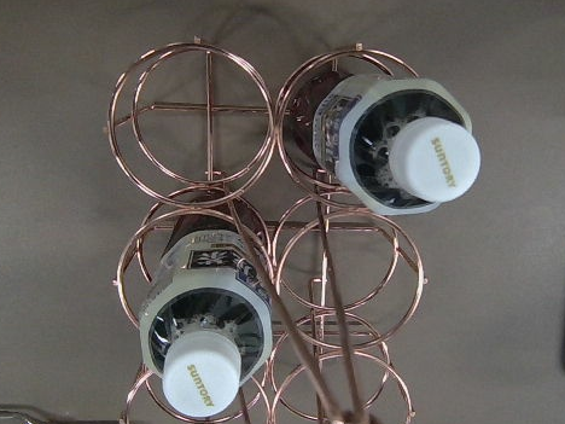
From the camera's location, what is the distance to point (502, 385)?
480mm

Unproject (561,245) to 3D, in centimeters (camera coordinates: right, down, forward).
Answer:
(22.5, 2.7, 44.2)

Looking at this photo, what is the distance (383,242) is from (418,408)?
0.525 feet

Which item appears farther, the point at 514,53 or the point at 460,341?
the point at 460,341

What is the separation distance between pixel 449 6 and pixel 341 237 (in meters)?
0.185

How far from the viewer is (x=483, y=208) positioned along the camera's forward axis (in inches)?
17.00

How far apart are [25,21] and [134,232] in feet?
0.534

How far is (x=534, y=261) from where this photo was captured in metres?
0.446

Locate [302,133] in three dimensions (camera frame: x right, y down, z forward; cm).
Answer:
(1.4, -5.3, 38.0)

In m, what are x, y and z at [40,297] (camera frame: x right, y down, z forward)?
(-0.187, 0.067, 0.446)

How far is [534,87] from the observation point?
1.329ft

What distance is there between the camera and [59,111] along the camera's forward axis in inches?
15.94

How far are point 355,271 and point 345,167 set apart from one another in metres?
0.210

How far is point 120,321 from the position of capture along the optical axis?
0.453m

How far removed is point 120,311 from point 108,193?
9.6 centimetres

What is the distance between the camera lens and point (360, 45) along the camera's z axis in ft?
1.287

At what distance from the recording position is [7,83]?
0.398m

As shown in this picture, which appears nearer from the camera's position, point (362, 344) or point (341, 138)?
point (341, 138)

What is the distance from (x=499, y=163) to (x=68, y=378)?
0.384m

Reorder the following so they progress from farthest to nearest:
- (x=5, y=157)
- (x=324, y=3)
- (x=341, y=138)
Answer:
(x=5, y=157) → (x=324, y=3) → (x=341, y=138)

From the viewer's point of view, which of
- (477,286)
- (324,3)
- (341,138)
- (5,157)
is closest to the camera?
(341,138)

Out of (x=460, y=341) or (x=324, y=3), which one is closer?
(x=324, y=3)

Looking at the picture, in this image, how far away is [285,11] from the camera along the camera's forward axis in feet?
1.270
